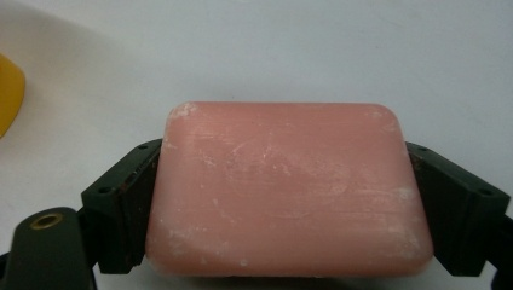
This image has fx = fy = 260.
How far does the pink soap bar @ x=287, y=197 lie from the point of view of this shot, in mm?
That's 69 mm.
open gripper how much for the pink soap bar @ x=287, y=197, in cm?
Roughly 5 cm.
